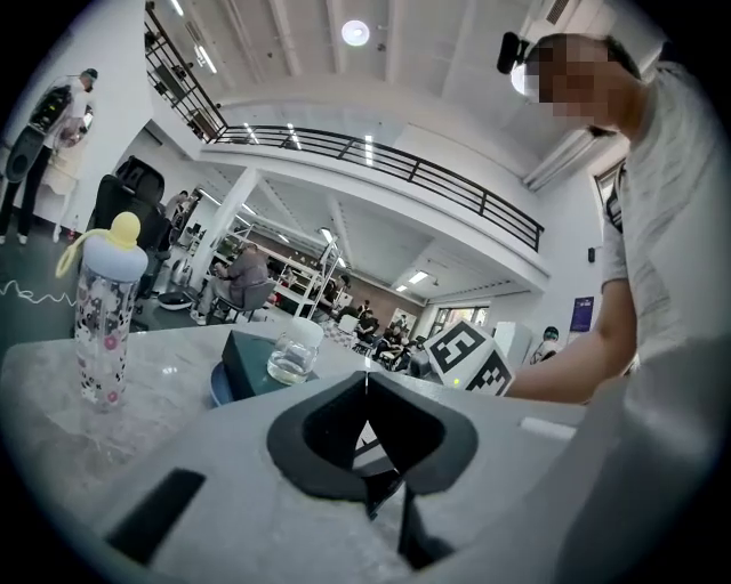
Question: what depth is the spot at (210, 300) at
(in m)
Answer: 1.692m

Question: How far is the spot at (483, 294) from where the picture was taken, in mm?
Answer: 3783mm

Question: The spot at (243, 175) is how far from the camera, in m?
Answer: 2.387m

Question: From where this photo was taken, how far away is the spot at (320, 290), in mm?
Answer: 2679mm

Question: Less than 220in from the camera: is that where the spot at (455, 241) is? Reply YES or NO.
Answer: YES

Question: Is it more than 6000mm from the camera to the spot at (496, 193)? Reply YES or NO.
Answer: NO

